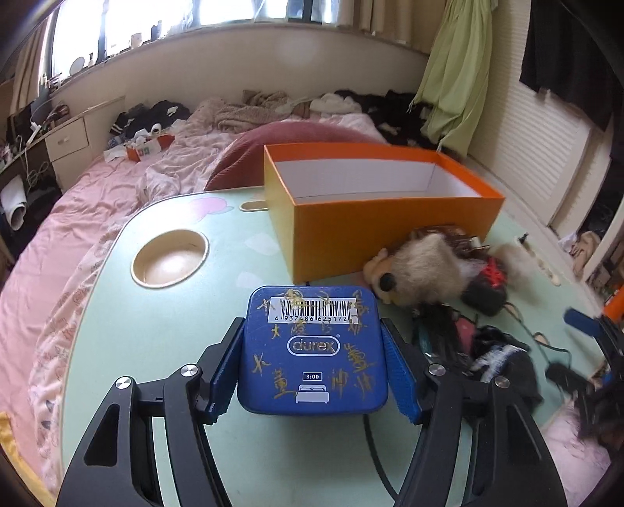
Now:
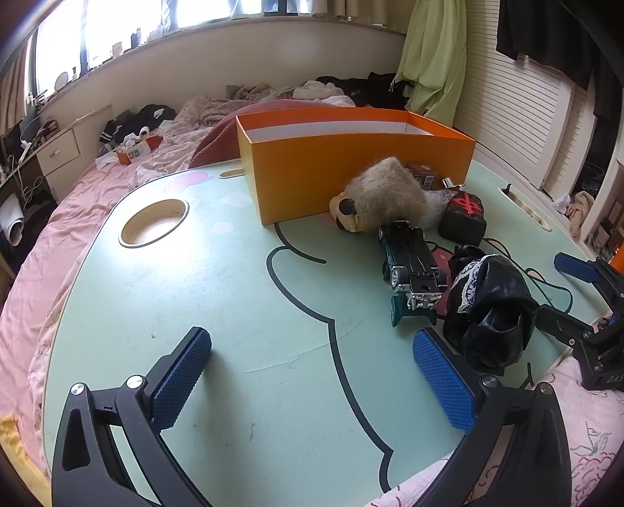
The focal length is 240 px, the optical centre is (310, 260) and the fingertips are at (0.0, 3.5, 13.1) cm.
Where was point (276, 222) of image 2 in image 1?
[307, 281]
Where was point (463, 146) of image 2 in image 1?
[492, 204]
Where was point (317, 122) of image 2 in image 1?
[349, 159]
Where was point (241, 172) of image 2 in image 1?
[265, 205]
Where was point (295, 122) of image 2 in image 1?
[327, 157]
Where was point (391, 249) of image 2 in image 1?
[425, 331]
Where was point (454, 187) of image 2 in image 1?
[480, 250]
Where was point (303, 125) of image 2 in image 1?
[335, 162]
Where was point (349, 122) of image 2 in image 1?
[380, 161]
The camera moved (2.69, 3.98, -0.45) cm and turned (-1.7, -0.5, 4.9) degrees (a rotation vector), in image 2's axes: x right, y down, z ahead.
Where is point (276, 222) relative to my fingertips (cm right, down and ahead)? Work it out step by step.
Same point in image 1: (307, 281)
Lens distortion: small
Corrected for the turn = (307, 281) rotated by (1.7, 0.5, -4.9) degrees = (311, 274)
Shift in y = 274 - 222 = 52 px
Pixels from centre = 274 - 260 = 14 px
Depth = (focal length * move down - pixels from centre * move ahead) / shift = (240 * 3.98 - 14 * (-0.45)) / 52 = (955.2 - (-6.3)) / 52 = 961.5 / 52 = 18.5 cm
Right of the camera = (x - centre x) * depth / focal length = (276 - 310) * 18.5 / 240 = -2.6 cm
Down from the camera = (y - centre y) * depth / focal length = (222 - 260) * 18.5 / 240 = -2.9 cm
From the fingertips = (right, down, depth) - fingertips = (-2.6, -2.9, 18.5) - (0.0, 3.5, 13.1) = (-2.6, -6.4, 5.4) cm
Between the fingers? no
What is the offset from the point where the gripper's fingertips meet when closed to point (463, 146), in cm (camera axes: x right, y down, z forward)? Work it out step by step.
Same point in image 1: (492, 204)
Lens distortion: too large to triangulate
Depth by eye ≈ 19.1 cm
Right of the camera ≈ 16.0 cm
Down from the camera ≈ -11.9 cm
From the fingertips = (right, down, depth) - fingertips = (16.0, -11.9, 19.1) - (0.0, 3.5, 13.1) = (16.0, -15.4, 6.0) cm
Between the fingers? no
